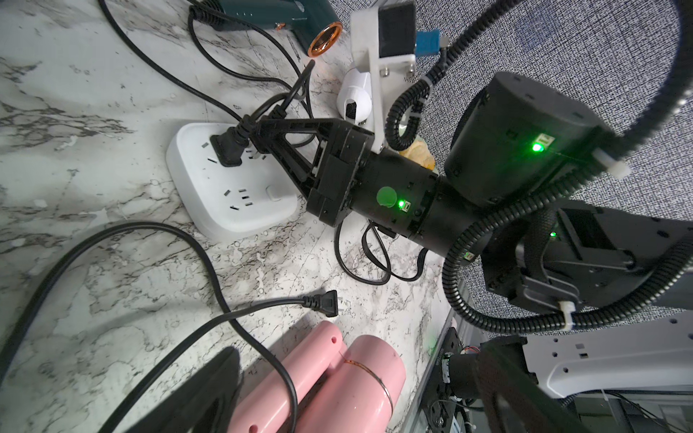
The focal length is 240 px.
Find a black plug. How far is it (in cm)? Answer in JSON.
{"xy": [321, 302], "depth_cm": 25.8}
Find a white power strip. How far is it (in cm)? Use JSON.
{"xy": [236, 200], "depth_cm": 20.5}
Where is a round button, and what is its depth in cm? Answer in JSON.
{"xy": [386, 197], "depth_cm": 16.9}
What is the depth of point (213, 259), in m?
0.204
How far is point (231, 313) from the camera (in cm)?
17.8
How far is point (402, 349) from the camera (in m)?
0.364
